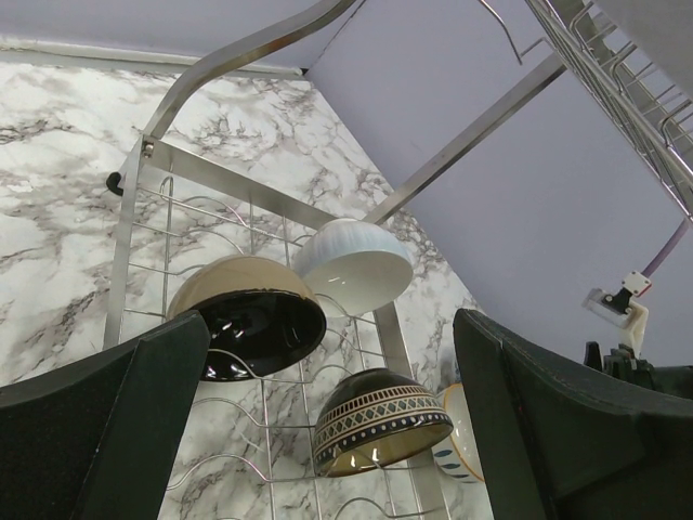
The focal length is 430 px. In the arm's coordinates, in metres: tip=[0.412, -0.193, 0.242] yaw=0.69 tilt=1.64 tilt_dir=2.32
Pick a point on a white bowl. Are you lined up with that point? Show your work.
White bowl: at (354, 264)
Where the gripper would land if lowered straight down: (108, 483)
Offset right in the image ~ 0.107 m
Offset up in the image ~ 0.174 m
Image right, in the arm's axes = (cos(yaw), sin(yaw)) = (cos(0.69), sin(0.69)) = (0.771, 0.637)
Image up, in the arm's axes = (-sin(yaw), cos(yaw)) = (-0.637, 0.771)
Move = offset right * image right + offset up * image up = 0.107 * (0.771, 0.637) + 0.174 * (-0.637, 0.771) = (-0.028, 0.202) m
Target = tip + move = (0.412, -0.193) + (-0.028, 0.202) = (0.384, 0.009) m
Length of the move = sqrt((-0.028)**2 + 0.202**2) = 0.204 m
Lined up (within 0.02 m)? 0.204 >= 0.02, so no
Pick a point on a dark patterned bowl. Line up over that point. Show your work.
Dark patterned bowl: at (379, 419)
Where the gripper would land if lowered straight down: (108, 483)
Offset right in the image ~ 0.127 m
Offset up in the image ~ 0.038 m
Image right, in the arm's axes = (cos(yaw), sin(yaw)) = (cos(0.69), sin(0.69)) = (0.771, 0.637)
Image up, in the arm's axes = (-sin(yaw), cos(yaw)) = (-0.637, 0.771)
Move = offset right * image right + offset up * image up = 0.127 * (0.771, 0.637) + 0.038 * (-0.637, 0.771) = (0.074, 0.110) m
Target = tip + move = (0.412, -0.193) + (0.074, 0.110) = (0.486, -0.083) m
Length of the move = sqrt(0.074**2 + 0.110**2) = 0.133 m
Lined up to begin with (within 0.02 m)? 0.133 >= 0.02, so no
